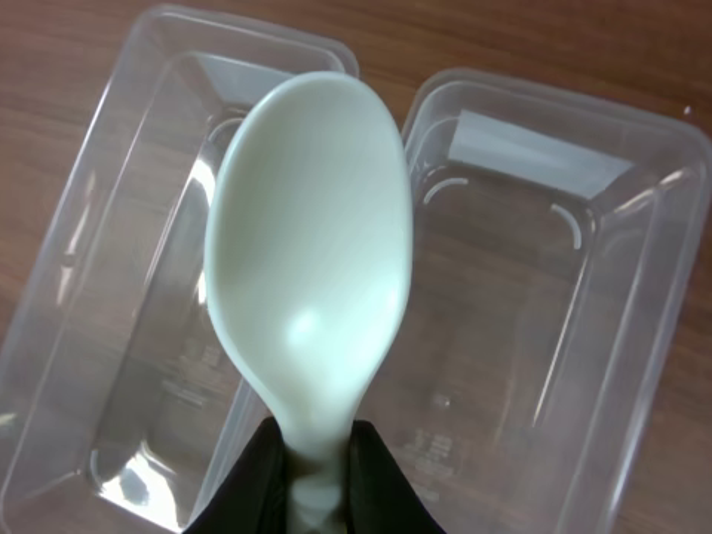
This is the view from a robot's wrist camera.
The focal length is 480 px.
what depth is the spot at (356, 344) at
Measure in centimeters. 9.2 cm
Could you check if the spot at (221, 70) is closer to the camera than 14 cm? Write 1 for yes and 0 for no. 0
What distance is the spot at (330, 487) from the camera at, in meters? 0.088 m
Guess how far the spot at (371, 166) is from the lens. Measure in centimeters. 9.9 cm
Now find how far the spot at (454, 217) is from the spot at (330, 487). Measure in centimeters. 25.4 cm
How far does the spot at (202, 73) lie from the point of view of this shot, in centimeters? 29.2 cm
